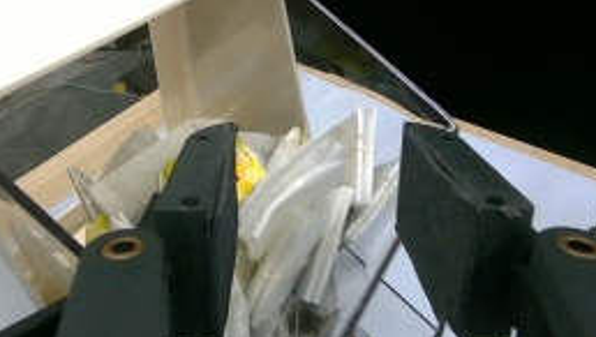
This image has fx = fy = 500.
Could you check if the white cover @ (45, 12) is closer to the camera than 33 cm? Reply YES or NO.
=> YES
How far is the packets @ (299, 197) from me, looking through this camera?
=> The packets @ (299, 197) are at a depth of 14.4 cm.
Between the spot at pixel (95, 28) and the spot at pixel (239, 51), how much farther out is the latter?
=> Compared with the spot at pixel (95, 28), the spot at pixel (239, 51) is farther from the lens by 8.4 cm.
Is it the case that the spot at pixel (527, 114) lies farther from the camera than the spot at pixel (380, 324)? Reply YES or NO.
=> YES
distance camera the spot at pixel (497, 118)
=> By my estimate, the spot at pixel (497, 118) is 101.0 cm from the camera.
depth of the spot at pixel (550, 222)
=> The spot at pixel (550, 222) is at a depth of 42.5 cm.
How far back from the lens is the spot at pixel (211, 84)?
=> The spot at pixel (211, 84) sits 24.0 cm from the camera.
